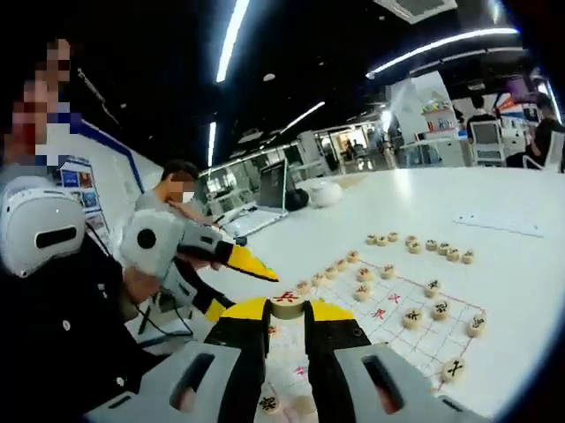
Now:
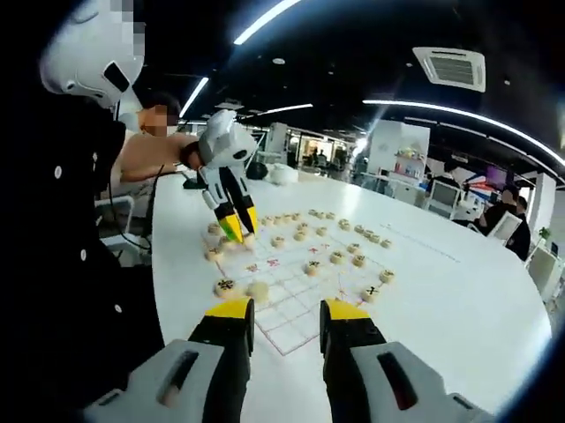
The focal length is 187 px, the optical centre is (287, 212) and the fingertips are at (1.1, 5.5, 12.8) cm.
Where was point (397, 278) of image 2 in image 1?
[489, 323]
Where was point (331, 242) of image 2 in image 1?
[403, 289]
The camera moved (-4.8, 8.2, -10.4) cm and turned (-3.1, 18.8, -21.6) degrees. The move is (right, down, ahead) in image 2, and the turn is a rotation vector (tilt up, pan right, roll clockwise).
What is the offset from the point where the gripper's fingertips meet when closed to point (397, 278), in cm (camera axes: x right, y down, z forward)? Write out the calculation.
Match in image 1: (489, 323)
Lens distortion: too large to triangulate
Depth by eye: about 26.5 cm
Right of the camera: about 18.9 cm
Down from the camera: about 11.4 cm
From the fingertips = (right, down, depth) - fingertips = (18.9, 11.4, 26.5) - (1.1, 5.5, 12.8) = (17.8, 5.9, 13.7) cm
Would the fingertips close on that exact spot? no
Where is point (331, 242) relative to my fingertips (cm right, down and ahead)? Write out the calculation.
Match in image 1: (403, 289)
Lens distortion: too large to triangulate
Depth by eye: about 37.7 cm
Right of the camera: about 9.1 cm
Down from the camera: about 6.2 cm
From the fingertips = (right, down, depth) - fingertips = (9.1, 6.2, 37.7) - (1.1, 5.5, 12.8) = (8.0, 0.7, 24.9) cm
Would the fingertips close on that exact spot? no
